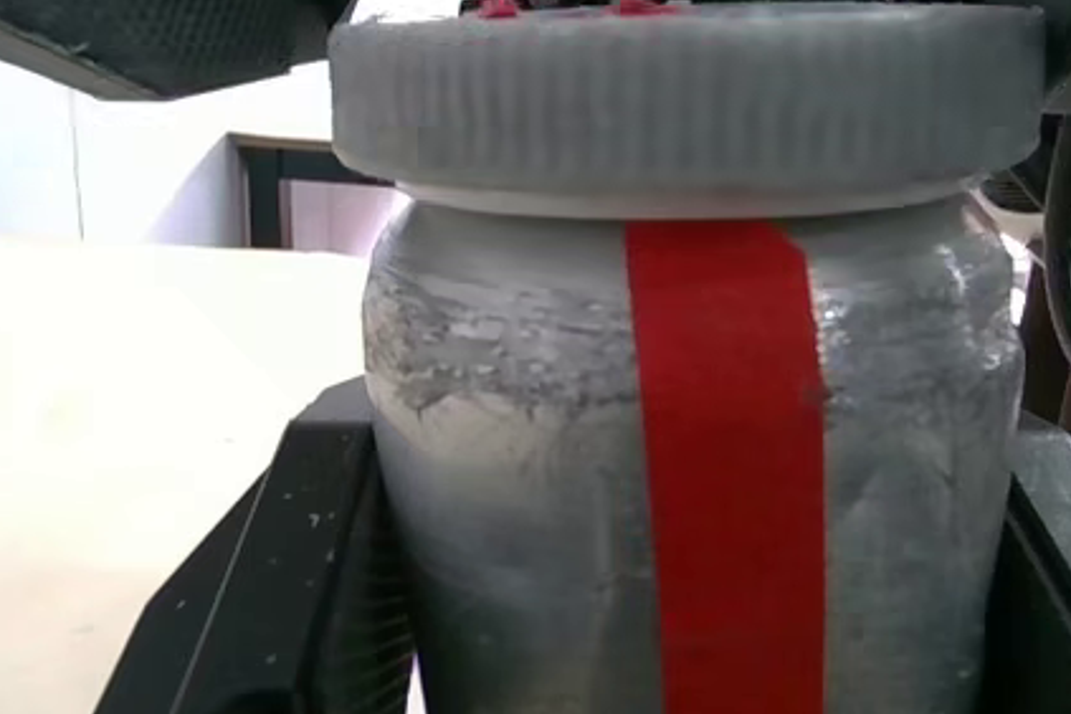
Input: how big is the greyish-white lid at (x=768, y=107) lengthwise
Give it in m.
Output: About 0.045 metres.
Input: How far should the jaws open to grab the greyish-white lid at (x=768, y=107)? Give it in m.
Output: Just about 0.011 metres.
